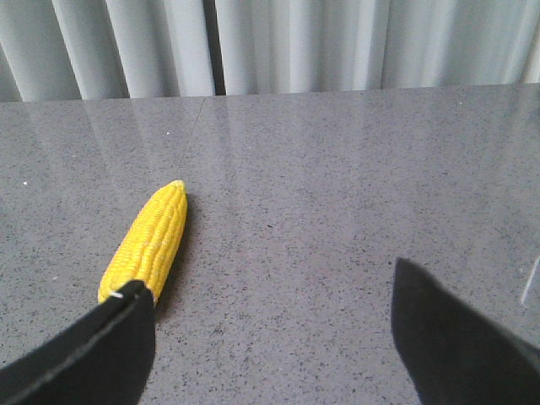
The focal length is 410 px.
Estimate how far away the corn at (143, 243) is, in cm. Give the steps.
Physical span ≈ 4.6 cm
Edge pixels: (125, 236), (175, 255)
Apparent span = √((175 - 125)² + (255 - 236)²) = 53 px
Distance = focal length × physical span / apparent span = 410 × 4.6 / 53 = 35.6 cm
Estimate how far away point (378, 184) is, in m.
0.493
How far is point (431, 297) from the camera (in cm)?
9.6
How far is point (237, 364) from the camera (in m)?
0.313
